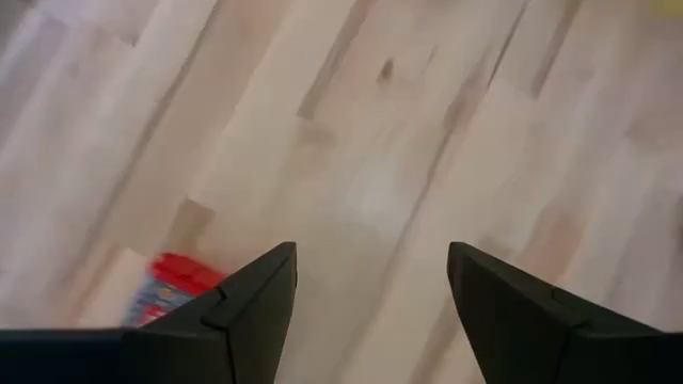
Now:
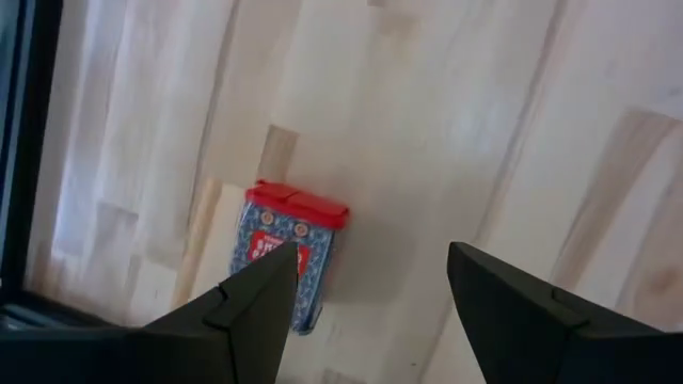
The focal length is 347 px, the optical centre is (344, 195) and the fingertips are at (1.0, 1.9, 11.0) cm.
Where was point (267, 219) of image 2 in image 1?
[165, 294]
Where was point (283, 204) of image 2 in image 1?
[186, 282]
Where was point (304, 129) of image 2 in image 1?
[220, 206]
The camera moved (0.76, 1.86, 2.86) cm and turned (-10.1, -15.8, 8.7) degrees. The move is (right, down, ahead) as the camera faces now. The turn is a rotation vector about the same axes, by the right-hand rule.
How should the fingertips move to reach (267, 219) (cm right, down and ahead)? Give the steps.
Match in image 1: (165, 294)
Lens distortion: small, but the parallax is too slight for a reliable depth
Depth by eye ≈ 21.2 cm
Right of the camera = (x - centre x) · depth / focal length = (267 - 344) · 21.2 / 347 = -4.7 cm
Down from the camera = (y - centre y) · depth / focal length = (219 - 195) · 21.2 / 347 = 1.5 cm
Offset = (right, down, depth) - fingertips = (-4.7, 1.5, 21.2) - (1.0, 1.9, 11.0) = (-5.7, -0.4, 10.2) cm
Would the fingertips close on that exact spot? no
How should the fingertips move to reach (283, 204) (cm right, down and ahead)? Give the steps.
Match in image 1: (186, 282)
Lens distortion: small, but the parallax is too slight for a reliable depth
Depth by eye ≈ 21.0 cm
Right of the camera = (x - centre x) · depth / focal length = (283 - 344) · 21.0 / 347 = -3.7 cm
Down from the camera = (y - centre y) · depth / focal length = (204 - 195) · 21.0 / 347 = 0.5 cm
Offset = (right, down, depth) - fingertips = (-3.7, 0.5, 21.0) - (1.0, 1.9, 11.0) = (-4.7, -1.4, 10.0) cm
Would the fingertips close on that exact spot? no
